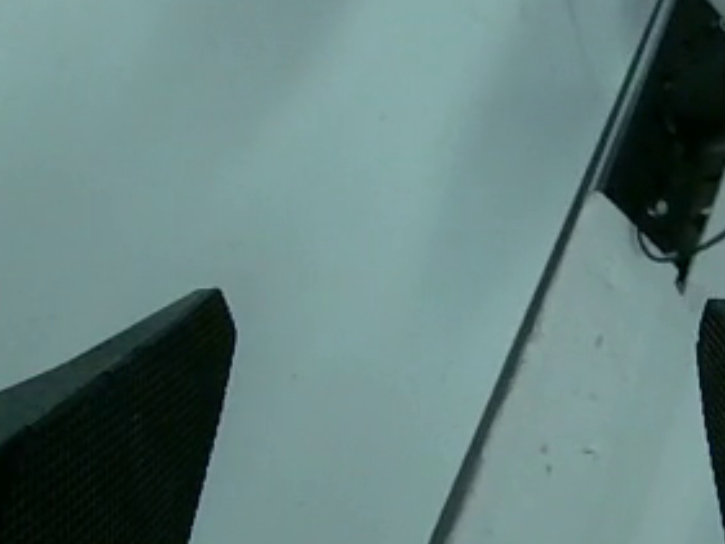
(1) Estimate depth: the spot at 6,282. A rough figure will do.
Solution: Approx. 42 cm
(2) Measured from the camera, is the spot at 192,323 farther than the spot at 496,199?
Solution: No
(3) Please identify which of the spot at 537,212 and the spot at 251,112 is nearest the camera.
Solution: The spot at 251,112
(4) Along the viewing direction, how far away is the spot at 615,534? A rough figure will do.
Solution: Approx. 60 cm
(5) At what distance from the camera does the spot at 679,166 appear? A rough figure will do.
Solution: Approx. 66 cm
